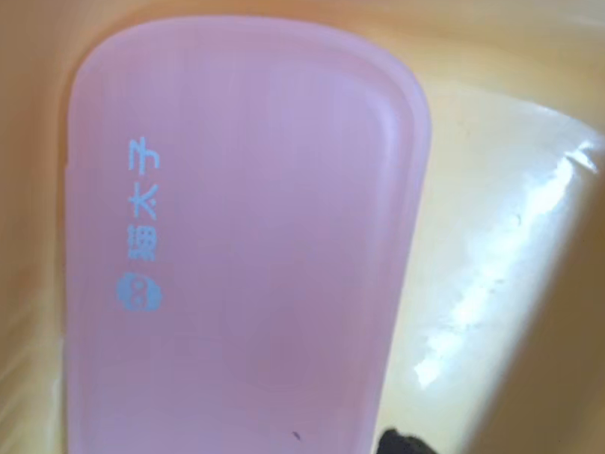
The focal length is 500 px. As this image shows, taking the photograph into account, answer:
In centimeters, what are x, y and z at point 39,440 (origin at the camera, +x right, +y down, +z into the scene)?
(-7.6, 5.9, 13.6)

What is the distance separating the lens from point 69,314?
0.12 metres

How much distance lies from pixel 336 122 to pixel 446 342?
6.0 cm

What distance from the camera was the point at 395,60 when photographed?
0.11 meters

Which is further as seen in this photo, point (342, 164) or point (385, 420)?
point (385, 420)

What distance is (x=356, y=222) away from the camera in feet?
0.38

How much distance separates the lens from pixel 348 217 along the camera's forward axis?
0.11 metres

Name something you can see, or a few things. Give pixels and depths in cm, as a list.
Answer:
- pink pencil case [243,244]: 11.5 cm

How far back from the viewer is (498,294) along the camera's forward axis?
131 mm

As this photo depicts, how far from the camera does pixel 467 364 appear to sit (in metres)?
0.14

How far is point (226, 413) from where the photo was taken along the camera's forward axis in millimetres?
130

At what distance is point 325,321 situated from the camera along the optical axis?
0.12 meters

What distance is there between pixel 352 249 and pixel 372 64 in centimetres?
3.7

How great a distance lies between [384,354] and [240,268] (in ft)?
0.12

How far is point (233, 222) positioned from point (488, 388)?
2.87 inches

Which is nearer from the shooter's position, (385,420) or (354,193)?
(354,193)

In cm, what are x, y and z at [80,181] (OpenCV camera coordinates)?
(-5.2, -1.0, 10.8)

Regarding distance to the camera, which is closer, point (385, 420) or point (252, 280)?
point (252, 280)
